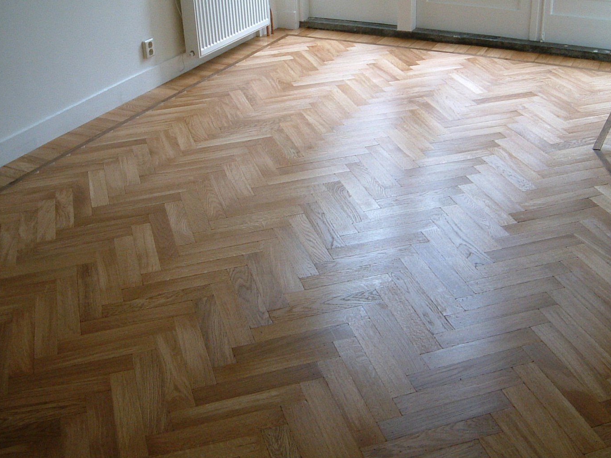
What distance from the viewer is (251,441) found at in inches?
67.8

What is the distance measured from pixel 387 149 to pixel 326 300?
1209 mm

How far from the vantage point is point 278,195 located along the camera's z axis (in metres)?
2.86

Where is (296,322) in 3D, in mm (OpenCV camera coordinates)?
(-30, 300, 2139)

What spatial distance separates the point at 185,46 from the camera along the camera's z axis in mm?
4229

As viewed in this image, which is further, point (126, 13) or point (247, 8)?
point (247, 8)

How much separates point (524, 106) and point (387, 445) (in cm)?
247

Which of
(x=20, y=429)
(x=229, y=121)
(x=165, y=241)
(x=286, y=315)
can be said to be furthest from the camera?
(x=229, y=121)

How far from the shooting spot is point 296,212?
2.73 metres

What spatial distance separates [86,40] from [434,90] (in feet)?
6.36

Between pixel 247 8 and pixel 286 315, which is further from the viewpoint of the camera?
pixel 247 8

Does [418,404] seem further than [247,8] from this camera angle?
No

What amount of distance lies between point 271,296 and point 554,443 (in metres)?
0.99

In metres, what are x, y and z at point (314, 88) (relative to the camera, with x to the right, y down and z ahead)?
(0.06, -0.84, 3.99)

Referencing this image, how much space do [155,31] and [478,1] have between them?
217 cm

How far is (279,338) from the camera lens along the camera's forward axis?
6.80 feet

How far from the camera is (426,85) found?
3959 millimetres

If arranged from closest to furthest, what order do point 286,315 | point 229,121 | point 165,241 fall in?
point 286,315, point 165,241, point 229,121

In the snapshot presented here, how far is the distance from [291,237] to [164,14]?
2.14m

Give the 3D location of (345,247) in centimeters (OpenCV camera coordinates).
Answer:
(15, 7, 250)

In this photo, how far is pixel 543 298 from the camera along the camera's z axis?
219 cm

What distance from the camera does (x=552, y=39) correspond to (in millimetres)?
4375

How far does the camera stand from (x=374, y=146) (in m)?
3.25
